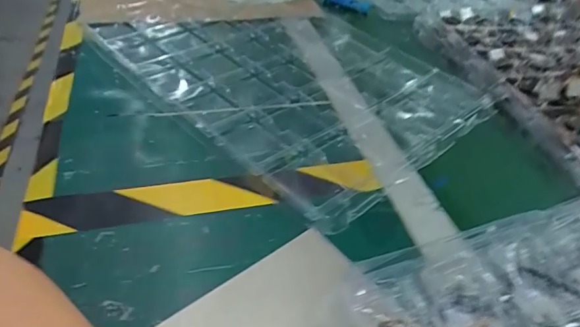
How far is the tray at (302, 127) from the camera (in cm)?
53.4
